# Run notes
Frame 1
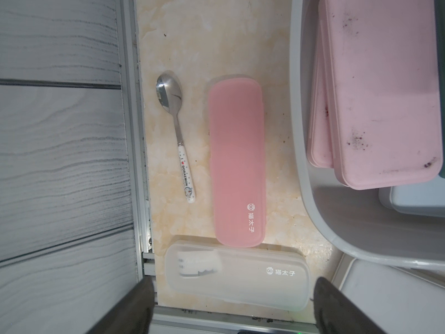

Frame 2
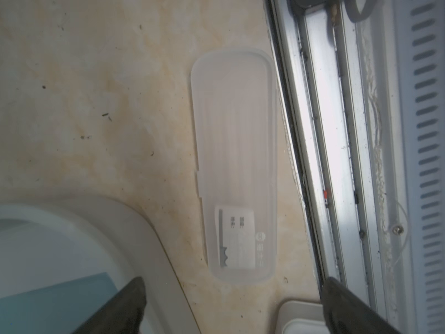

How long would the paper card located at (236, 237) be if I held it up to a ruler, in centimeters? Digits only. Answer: 6.6
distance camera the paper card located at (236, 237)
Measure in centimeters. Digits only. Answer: 19.3
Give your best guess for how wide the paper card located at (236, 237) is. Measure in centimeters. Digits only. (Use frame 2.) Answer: 3.8
